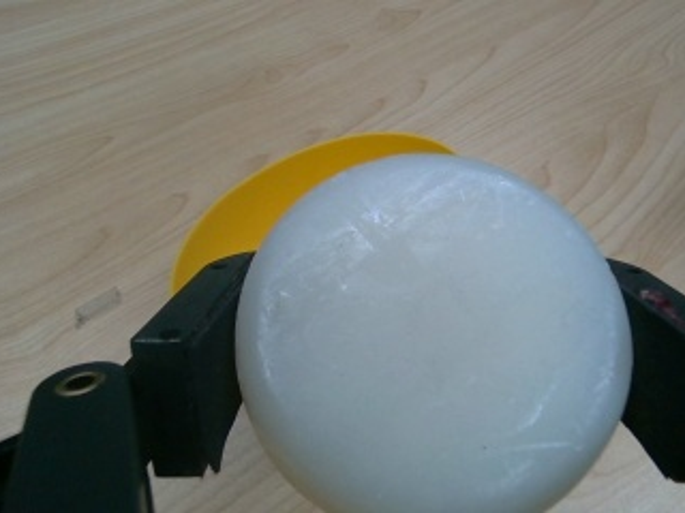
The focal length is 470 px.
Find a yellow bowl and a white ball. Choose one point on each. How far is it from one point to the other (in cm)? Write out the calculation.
Yellow bowl: pixel (230, 231), depth ≈ 18.7 cm
White ball: pixel (433, 336), depth ≈ 7.1 cm
Difference across the image ≈ 7.0 cm
Depth difference = 18.7 − 7.1 = 11.6 cm
Distance = √(difference across the image² + depth difference²) = √(7.0² + 11.6²) = 13.5 cm
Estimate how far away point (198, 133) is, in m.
0.274
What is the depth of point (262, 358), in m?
0.072
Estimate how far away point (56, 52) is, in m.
0.304
